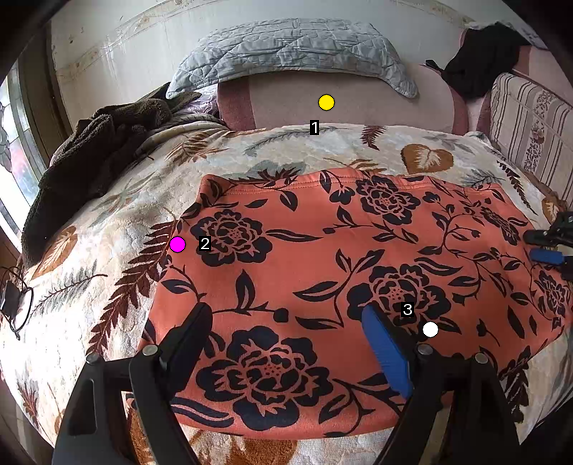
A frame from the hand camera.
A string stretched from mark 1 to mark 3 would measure 547 mm.
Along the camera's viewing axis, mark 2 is 181 mm out.
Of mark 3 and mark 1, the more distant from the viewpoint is mark 1.
